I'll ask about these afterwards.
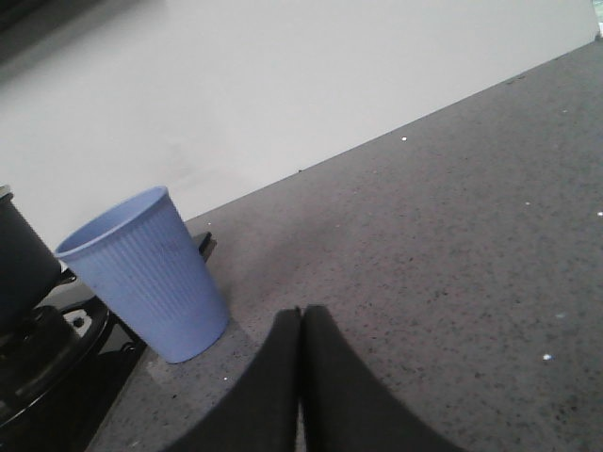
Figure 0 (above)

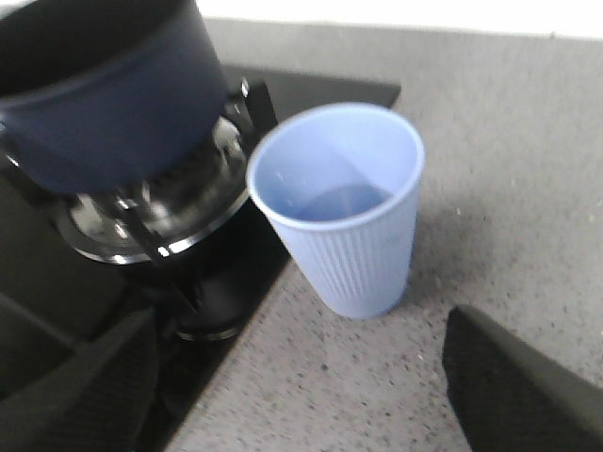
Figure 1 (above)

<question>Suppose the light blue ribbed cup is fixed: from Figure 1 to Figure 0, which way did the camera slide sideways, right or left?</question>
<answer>Right</answer>
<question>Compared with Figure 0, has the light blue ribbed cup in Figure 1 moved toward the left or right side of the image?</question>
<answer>Right</answer>
